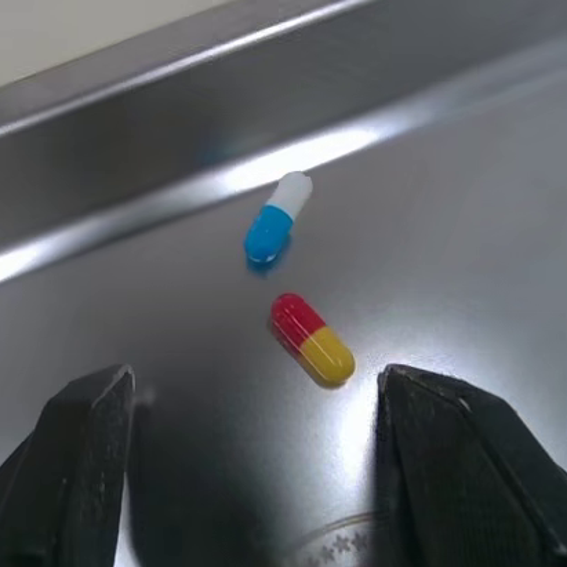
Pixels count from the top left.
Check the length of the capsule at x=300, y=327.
That's around 0.8 in.
